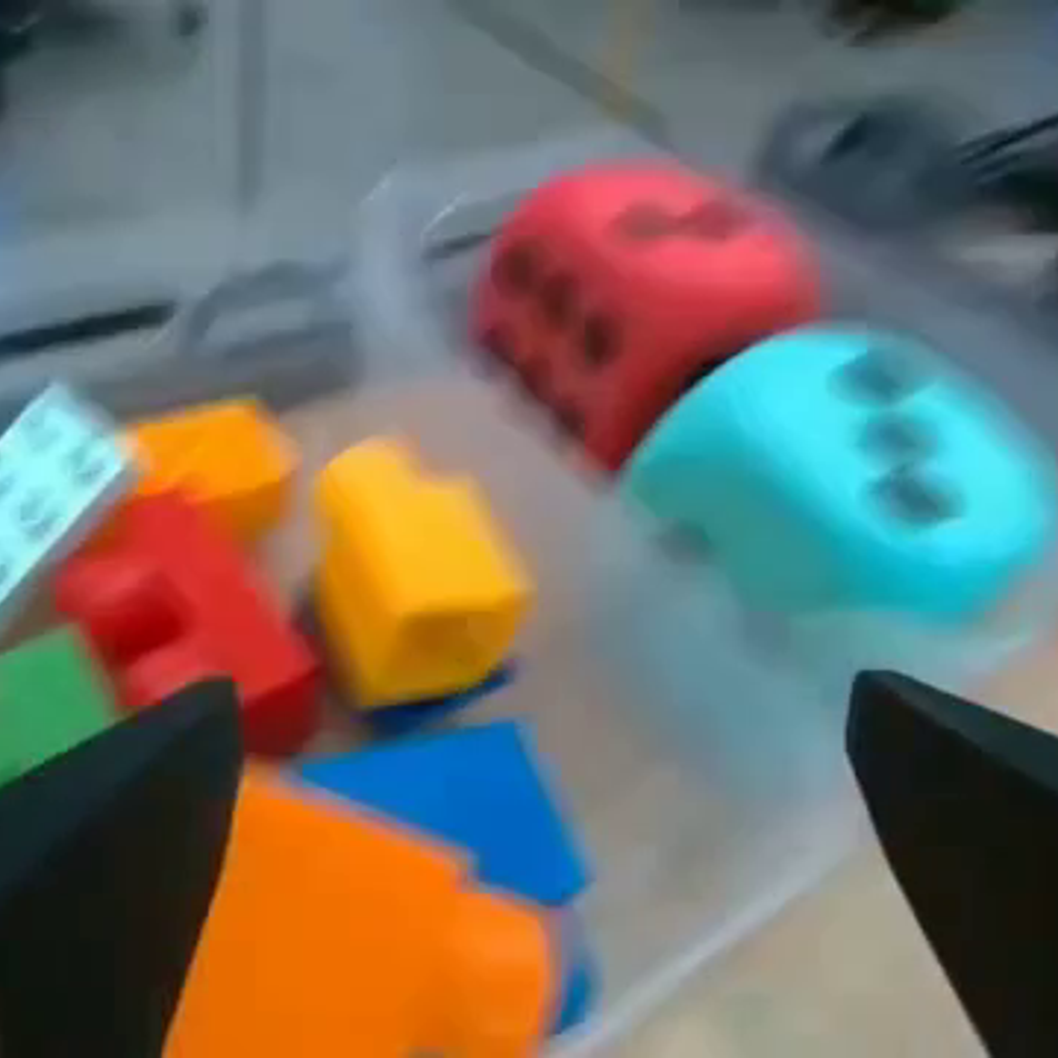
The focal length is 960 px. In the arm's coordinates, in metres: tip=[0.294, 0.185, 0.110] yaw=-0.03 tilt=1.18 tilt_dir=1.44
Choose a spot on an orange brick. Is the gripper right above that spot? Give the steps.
Orange brick: at (371, 941)
Going straight down, the gripper lands at: (429, 926)
Gap right in the picture ≈ -0.008 m
Gap up in the picture ≈ -0.002 m
Picture right, in the arm's axes = (cos(yaw), sin(yaw)) = (cos(-0.03), sin(-0.03)) = (1.000, -0.030)
Picture up, in the arm's axes = (-sin(yaw), cos(yaw)) = (0.030, 1.000)
Move = gap right × picture right + gap up × picture up = -0.008 × (1.000, -0.030) + (-0.002) × (0.030, 1.000) = (-0.008, -0.002) m
Goal = tip + move = (0.294, 0.185) + (-0.008, -0.002) = (0.286, 0.183) m
Distance to move = √((-0.008)² + (-0.002)²) = 0.008 m
Lined up (within 0.02 m)? 0.008 < 0.02, so yes
